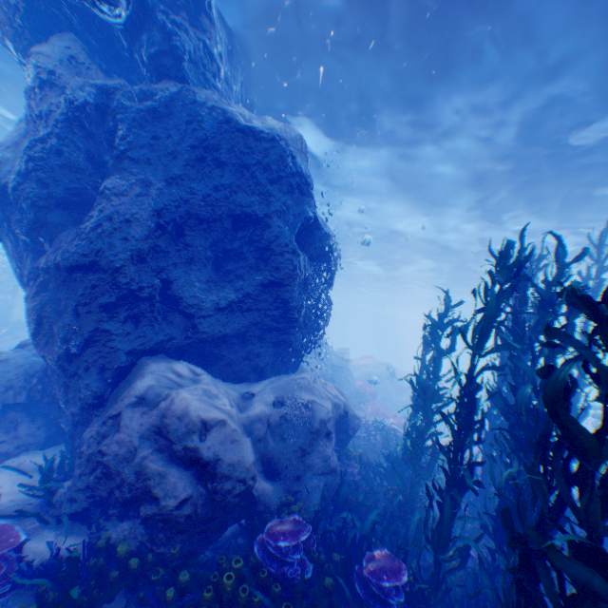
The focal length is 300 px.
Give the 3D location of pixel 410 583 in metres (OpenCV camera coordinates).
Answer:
(1.75, 4.57, 4.97)

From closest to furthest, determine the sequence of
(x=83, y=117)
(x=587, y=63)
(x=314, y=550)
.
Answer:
(x=314, y=550) < (x=83, y=117) < (x=587, y=63)

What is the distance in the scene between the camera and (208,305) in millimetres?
7660

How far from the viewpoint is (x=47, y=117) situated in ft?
22.3

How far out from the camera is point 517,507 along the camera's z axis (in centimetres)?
331

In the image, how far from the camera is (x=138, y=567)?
184 inches

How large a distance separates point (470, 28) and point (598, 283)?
7.24 m

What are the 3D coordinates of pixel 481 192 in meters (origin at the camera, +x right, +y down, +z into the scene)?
(8.41, -5.30, 14.43)

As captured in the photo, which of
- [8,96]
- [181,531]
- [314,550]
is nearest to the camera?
[181,531]

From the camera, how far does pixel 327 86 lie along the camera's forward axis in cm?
1023

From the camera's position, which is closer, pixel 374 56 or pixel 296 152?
pixel 296 152

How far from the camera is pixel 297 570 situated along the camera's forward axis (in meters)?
4.77

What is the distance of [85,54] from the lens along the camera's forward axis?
7.56 meters

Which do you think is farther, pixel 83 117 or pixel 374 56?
pixel 374 56

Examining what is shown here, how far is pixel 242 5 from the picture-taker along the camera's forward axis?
8.15 m

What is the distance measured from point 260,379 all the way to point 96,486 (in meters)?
4.49

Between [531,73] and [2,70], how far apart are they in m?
20.2

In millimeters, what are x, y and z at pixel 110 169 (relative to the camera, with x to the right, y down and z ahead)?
(-4365, -3035, 6863)

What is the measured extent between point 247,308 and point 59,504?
5445 mm

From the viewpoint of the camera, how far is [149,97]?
7.11m

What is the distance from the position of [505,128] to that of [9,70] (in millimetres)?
20073

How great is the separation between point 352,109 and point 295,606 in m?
13.3

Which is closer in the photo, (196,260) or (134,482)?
(134,482)
